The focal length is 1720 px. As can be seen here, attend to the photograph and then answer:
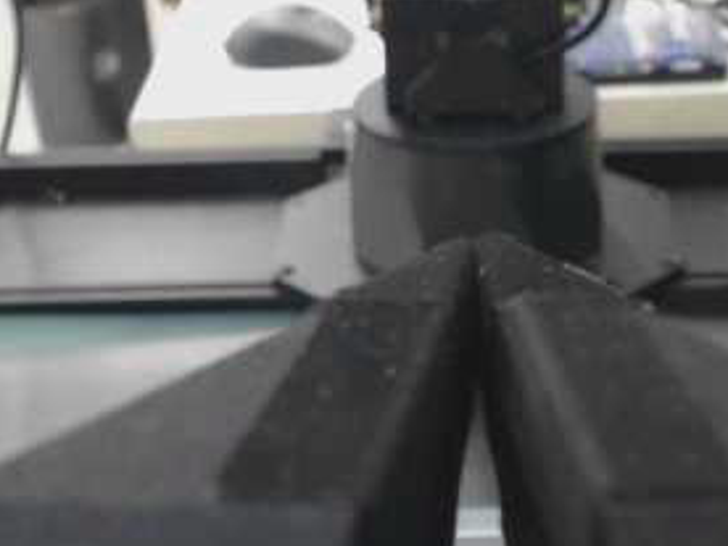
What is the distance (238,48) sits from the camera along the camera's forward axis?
1.200m

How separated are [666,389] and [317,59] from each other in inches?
43.30

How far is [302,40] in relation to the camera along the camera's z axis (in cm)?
120.1

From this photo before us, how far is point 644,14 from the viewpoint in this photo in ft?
3.946

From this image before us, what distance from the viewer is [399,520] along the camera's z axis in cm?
10.6

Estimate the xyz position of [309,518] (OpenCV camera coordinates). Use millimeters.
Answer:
(-3, 12, 85)

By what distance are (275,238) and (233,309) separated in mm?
77

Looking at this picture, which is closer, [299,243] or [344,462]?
[344,462]

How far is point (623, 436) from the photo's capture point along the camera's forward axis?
0.096m

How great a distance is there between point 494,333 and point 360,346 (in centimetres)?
1.9

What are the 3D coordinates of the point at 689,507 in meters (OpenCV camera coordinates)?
(0.016, 0.012, 0.084)

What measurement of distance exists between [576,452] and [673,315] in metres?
0.678

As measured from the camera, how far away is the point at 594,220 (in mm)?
777

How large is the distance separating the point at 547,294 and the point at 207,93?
1.032 m

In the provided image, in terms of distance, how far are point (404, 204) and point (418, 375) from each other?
645 mm

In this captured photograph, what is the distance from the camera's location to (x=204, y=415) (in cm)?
10.1

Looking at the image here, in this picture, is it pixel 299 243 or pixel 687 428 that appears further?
pixel 299 243

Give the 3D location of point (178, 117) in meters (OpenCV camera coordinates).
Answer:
(-0.120, -0.101, 1.117)

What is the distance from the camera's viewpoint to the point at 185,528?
0.276ft

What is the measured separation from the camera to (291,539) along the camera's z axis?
0.083 metres
